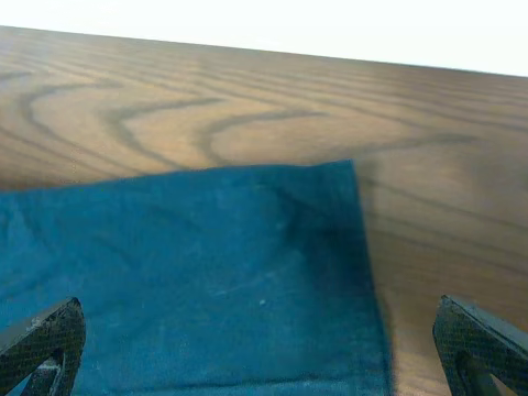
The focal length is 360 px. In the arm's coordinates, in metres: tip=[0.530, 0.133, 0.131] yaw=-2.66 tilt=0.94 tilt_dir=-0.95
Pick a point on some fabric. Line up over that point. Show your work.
Fabric: pixel (209, 260)
Where the gripper would land: (297, 362)
Offset right in the picture ≈ -0.059 m
Offset up in the picture ≈ 0.065 m
Picture right, in the arm's axes = (cos(yaw), sin(yaw)) = (cos(-2.66), sin(-2.66)) = (-0.886, -0.463)
Picture up, in the arm's axes = (-sin(yaw), cos(yaw)) = (0.463, -0.886)
Move = offset right × picture right + offset up × picture up = -0.059 × (-0.886, -0.463) + 0.065 × (0.463, -0.886) = (0.082, -0.030) m
Goal = tip + move = (0.530, 0.133) + (0.082, -0.030) = (0.612, 0.103) m
Length of the move = √(0.082² + (-0.030)²) = 0.087 m
Lined up to begin with (within 0.02 m)? 0.087 ≥ 0.02, so no
